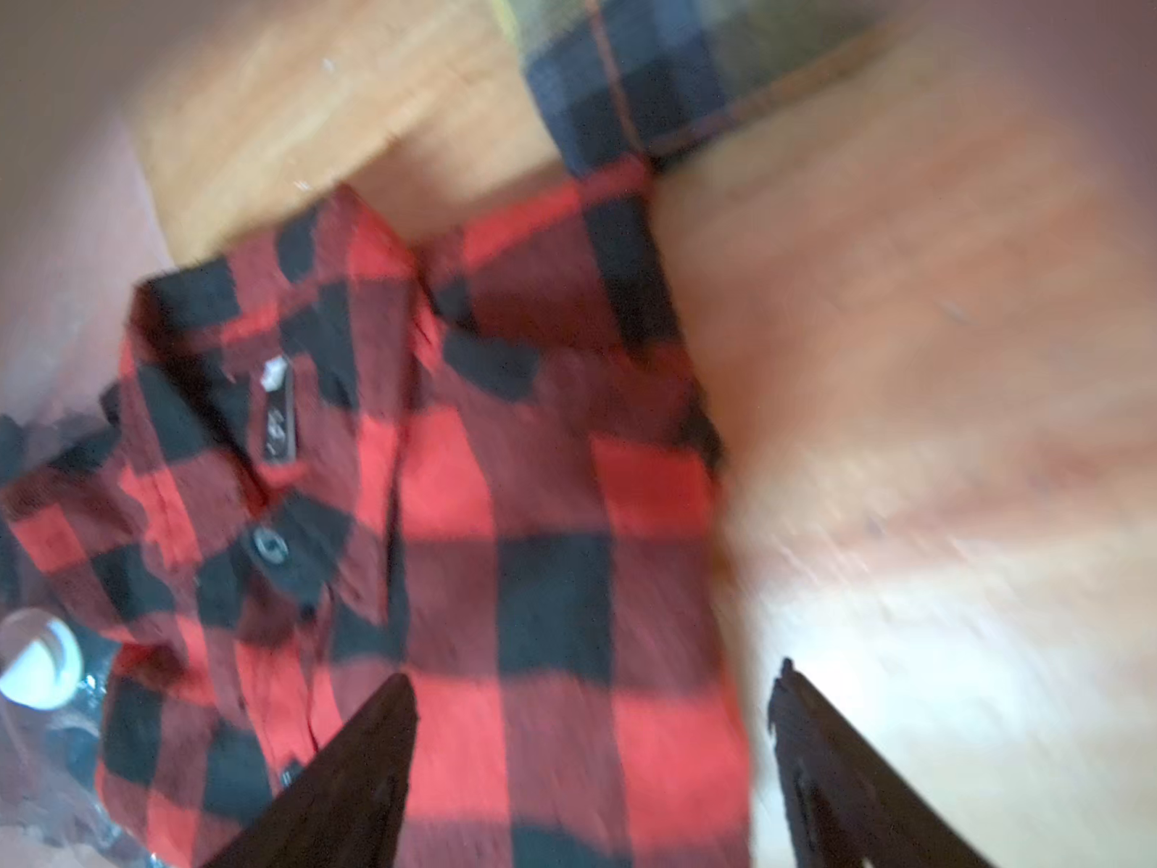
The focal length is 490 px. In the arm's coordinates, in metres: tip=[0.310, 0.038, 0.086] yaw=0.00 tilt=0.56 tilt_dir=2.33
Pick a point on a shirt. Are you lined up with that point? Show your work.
Shirt: pixel (398, 469)
Spot straight below the gripper: (646, 640)
Error right in the picture ≈ -0.083 m
Error up in the picture ≈ 0.034 m
Picture right, in the arm's axes = (cos(yaw), sin(yaw)) = (cos(0.00), sin(0.00)) = (1.000, 0.000)
Picture up, in the arm's axes = (-sin(yaw), cos(yaw)) = (0.000, 1.000)
Move = error right · picture right + error up · picture up = -0.083 · (1.000, 0.000) + 0.034 · (0.000, 1.000) = (-0.083, 0.034) m
Target = tip + move = (0.310, 0.038) + (-0.083, 0.034) = (0.227, 0.072) m
Distance to move = √((-0.083)² + 0.034²) = 0.090 m
Lined up (within 0.02 m)? 0.090 ≥ 0.02, so no
